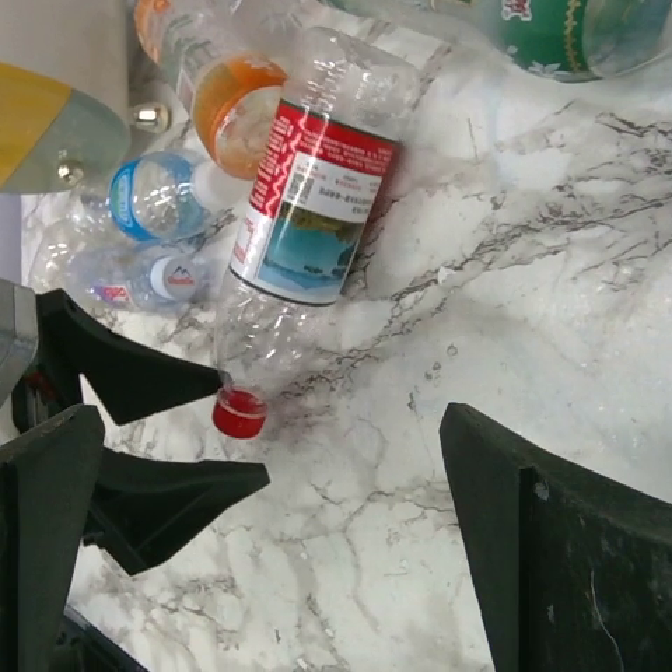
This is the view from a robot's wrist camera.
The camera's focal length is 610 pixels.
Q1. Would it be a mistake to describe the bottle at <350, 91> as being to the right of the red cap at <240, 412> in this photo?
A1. No.

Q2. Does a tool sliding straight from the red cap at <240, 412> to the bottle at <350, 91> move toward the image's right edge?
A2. Yes.

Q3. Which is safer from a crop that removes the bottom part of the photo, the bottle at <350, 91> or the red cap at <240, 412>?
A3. The bottle.

